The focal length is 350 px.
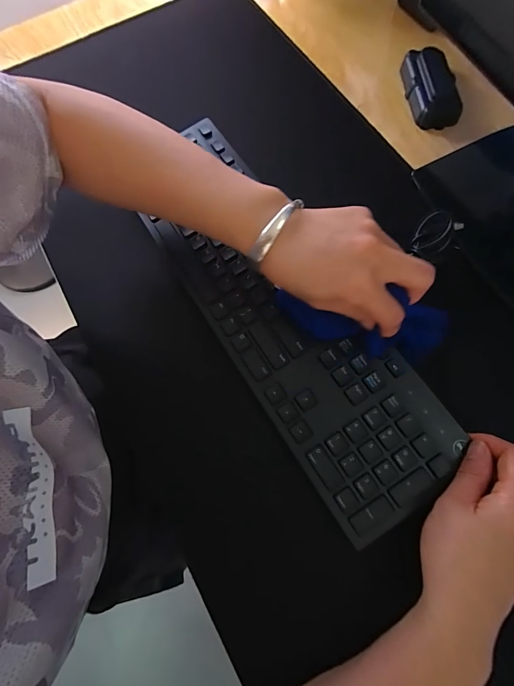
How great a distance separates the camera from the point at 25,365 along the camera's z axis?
251 mm

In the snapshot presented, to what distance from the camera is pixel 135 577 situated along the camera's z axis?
16.49 inches

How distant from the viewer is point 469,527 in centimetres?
23.0

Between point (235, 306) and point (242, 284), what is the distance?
24 millimetres

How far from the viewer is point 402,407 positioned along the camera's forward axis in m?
0.292

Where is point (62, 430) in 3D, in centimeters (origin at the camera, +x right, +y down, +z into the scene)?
(-15.6, 7.0, 28.0)

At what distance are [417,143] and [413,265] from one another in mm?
252

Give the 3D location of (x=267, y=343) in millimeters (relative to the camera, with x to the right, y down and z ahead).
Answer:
(9, 1, 318)

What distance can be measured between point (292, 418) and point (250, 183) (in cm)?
19.2

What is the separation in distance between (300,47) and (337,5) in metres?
0.108

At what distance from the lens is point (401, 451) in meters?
0.282

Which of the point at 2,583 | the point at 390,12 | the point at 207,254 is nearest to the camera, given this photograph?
the point at 2,583

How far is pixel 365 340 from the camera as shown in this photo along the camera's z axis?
0.306 meters

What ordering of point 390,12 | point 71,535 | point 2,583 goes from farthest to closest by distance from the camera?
point 390,12, point 71,535, point 2,583

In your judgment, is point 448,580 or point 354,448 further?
point 354,448

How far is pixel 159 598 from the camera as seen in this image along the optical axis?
0.529 metres

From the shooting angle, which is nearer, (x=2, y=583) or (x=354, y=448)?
(x=2, y=583)

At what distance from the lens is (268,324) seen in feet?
1.053

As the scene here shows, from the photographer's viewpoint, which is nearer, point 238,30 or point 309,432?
point 309,432

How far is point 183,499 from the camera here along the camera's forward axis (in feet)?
1.210

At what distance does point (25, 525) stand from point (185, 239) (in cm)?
27.2

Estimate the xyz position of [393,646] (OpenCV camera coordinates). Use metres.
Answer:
(0.086, 0.191, 0.220)

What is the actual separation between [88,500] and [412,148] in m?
0.489
